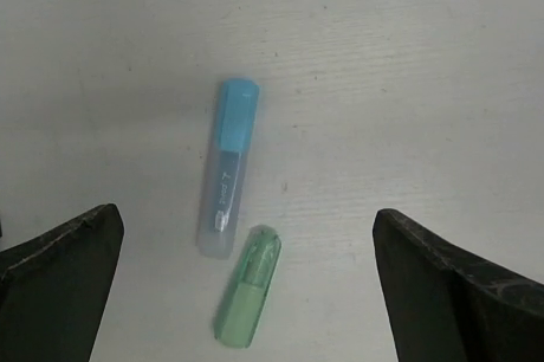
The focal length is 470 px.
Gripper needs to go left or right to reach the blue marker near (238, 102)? left
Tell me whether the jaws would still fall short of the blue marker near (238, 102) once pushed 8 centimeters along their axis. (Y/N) Y
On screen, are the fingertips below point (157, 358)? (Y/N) N
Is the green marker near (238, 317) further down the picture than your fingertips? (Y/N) Y
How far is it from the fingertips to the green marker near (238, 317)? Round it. 7 inches
